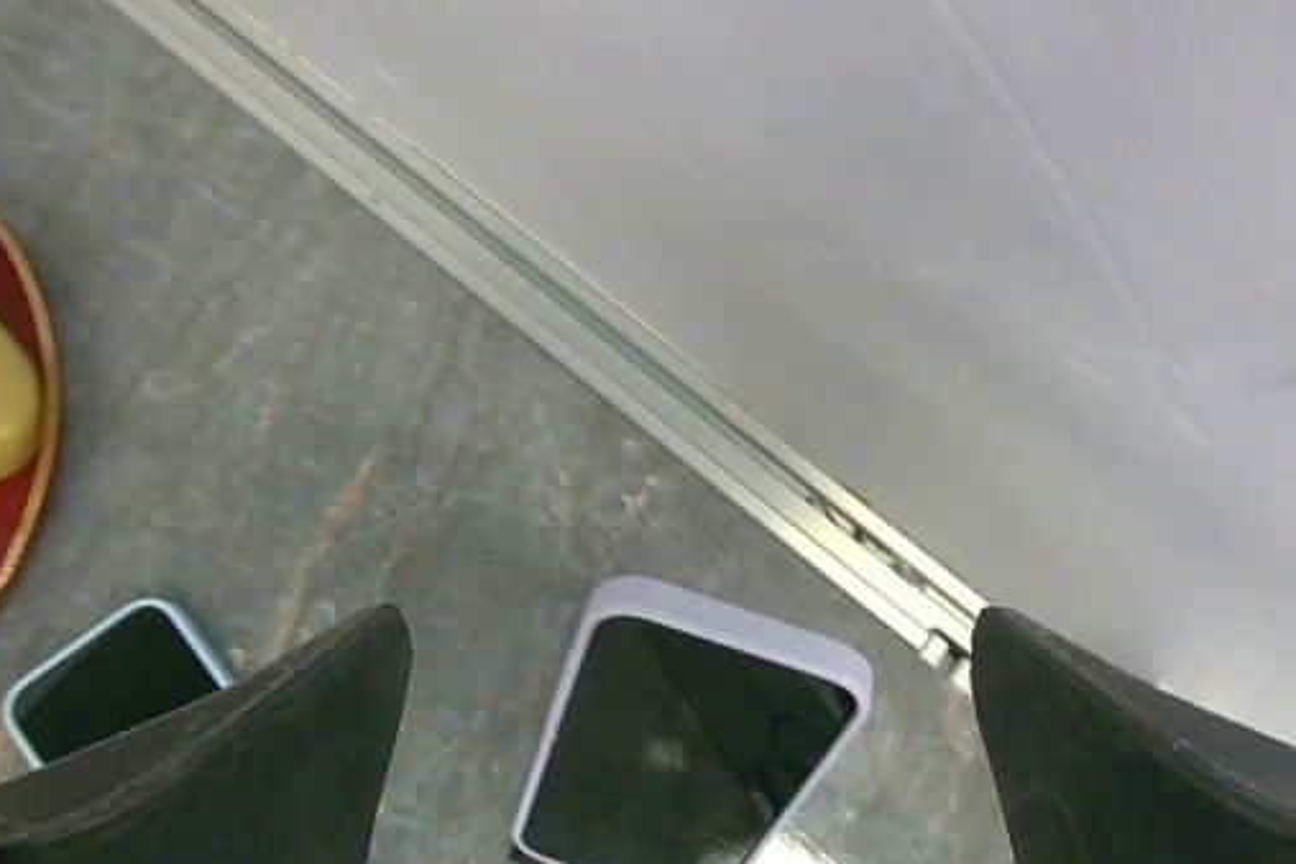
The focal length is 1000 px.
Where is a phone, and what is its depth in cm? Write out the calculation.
Position in the image: (144, 663)
Endpoints: (5, 724), (200, 634)
Span in pixels = √((200 − 5)² + (724 − 634)²) = 215 px
True span ≈ 7.9 cm
Distance from the camera = focal length × true span / span in pixels = 1000 × 7.9 / 215 = 36.7 cm
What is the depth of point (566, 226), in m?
0.450
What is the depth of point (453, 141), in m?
0.454
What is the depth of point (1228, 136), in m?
0.195
